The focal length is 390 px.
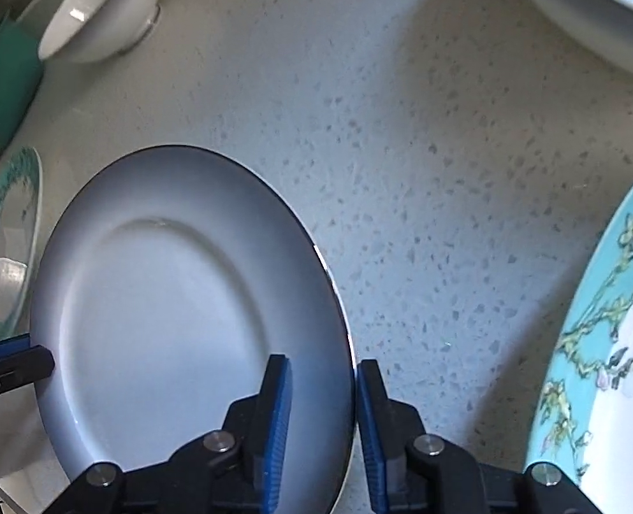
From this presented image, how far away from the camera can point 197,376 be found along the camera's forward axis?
15.5 centimetres

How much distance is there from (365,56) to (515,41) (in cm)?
6.2

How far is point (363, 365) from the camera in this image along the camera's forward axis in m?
0.11

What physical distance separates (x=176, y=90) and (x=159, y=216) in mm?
95

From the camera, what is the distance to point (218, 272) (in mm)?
148

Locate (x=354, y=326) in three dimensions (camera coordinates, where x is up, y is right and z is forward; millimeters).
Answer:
(-23, 12, 127)

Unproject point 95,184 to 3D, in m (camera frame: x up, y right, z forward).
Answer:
(0.034, -0.101, 0.157)

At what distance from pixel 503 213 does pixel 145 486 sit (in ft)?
0.40

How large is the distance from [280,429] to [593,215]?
10.9cm

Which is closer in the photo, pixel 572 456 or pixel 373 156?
pixel 572 456

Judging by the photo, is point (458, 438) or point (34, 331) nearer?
point (458, 438)

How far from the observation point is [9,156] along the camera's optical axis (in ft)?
1.05

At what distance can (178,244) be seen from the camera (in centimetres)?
15.3

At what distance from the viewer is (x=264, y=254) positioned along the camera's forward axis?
0.14 meters

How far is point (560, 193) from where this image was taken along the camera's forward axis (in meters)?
0.10

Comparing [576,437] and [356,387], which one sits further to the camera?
[356,387]

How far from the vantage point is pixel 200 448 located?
75mm

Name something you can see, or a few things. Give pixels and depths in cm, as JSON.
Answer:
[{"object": "pale speckled stone countertop", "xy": [382, 135], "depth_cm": 13.6}]
